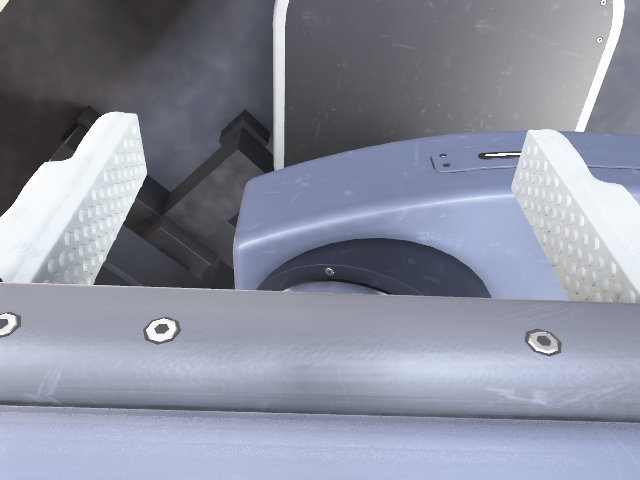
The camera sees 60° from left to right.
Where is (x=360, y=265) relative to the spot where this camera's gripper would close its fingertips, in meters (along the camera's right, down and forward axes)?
(0.019, 0.040, 0.145)

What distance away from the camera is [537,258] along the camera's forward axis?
0.337 metres

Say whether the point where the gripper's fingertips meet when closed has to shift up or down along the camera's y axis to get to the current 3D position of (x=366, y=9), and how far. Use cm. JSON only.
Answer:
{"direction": "up", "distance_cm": 28.0}

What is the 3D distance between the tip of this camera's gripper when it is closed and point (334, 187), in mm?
182

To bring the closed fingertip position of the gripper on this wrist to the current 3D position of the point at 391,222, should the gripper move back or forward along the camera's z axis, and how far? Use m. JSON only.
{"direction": "forward", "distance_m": 0.158}

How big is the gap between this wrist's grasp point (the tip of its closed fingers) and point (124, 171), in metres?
0.058

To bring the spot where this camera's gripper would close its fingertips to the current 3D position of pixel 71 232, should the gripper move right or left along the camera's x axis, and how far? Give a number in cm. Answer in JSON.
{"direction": "left", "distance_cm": 5.4}

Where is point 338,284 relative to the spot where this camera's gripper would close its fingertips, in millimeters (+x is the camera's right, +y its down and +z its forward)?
(7, 51, 148)

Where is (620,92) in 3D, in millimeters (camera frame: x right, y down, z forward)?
(583, -286, 1066)

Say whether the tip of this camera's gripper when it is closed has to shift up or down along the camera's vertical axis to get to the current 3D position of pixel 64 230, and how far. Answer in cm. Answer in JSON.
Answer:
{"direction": "down", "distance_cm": 2.4}

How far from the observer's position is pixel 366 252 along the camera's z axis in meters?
0.316

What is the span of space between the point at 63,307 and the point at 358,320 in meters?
0.040

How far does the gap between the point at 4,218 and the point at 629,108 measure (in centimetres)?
121.4

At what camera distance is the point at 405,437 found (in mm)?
60

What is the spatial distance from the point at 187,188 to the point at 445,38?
556 mm

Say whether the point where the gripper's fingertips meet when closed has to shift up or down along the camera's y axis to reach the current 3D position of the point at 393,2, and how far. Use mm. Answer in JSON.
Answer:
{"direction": "up", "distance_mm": 287}

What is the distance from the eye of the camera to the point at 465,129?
837 mm

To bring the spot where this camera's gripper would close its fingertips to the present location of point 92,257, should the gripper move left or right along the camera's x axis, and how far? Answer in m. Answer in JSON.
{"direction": "left", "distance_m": 0.055}

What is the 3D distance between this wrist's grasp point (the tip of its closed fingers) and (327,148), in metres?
0.704

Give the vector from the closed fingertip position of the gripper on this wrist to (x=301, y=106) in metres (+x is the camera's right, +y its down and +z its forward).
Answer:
(-0.031, -0.172, 0.652)
